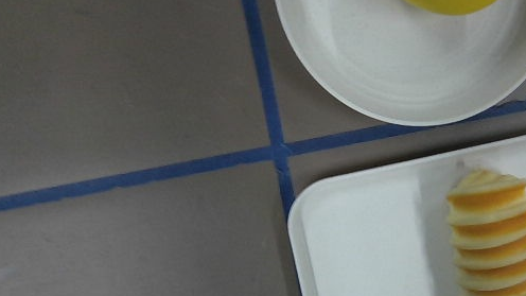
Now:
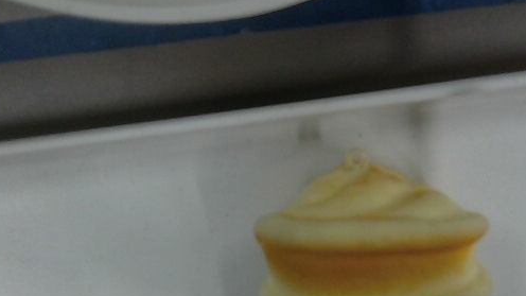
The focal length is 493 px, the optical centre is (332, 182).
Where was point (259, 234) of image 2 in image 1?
[449, 196]
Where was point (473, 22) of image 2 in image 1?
[515, 117]
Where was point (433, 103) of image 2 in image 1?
[500, 147]
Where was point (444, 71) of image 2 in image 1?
[507, 135]
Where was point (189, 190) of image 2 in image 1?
[415, 188]
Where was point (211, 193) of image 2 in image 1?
[423, 188]
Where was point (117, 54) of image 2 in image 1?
[392, 138]
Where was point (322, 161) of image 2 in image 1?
[465, 172]
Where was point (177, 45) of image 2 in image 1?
[413, 133]
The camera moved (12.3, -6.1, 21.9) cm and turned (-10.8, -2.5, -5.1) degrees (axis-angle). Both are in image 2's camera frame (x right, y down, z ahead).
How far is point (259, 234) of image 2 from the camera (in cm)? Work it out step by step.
Same point in image 1: (449, 196)
Lens distortion: small
Without the rotation = (449, 196) rotated by (10.8, 2.5, 5.1) degrees = (476, 114)
Parallax in x = 476 - 259 = 217 px
Pixels from centre = 476 - 332 = 144 px
Depth = (focal length × move right - pixels from centre × move ahead) / parallax = (493 × 12.3 - 144 × 21.9) / 217 = (6063.9 - 3153.6) / 217 = 2910.3 / 217 = 13.4 cm
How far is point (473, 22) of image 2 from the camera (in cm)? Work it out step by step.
Same point in image 1: (515, 117)
Lens distortion: small
Without the rotation = (515, 117) rotated by (10.8, 2.5, 5.1) degrees = (558, 36)
Parallax in x = 558 - 473 = 85 px
Pixels from centre = 558 - 332 = 226 px
Depth = (focal length × move right - pixels from centre × move ahead) / parallax = (493 × 12.3 - 226 × 21.9) / 85 = (6063.9 - 4949.4) / 85 = 1114.5 / 85 = 13.1 cm
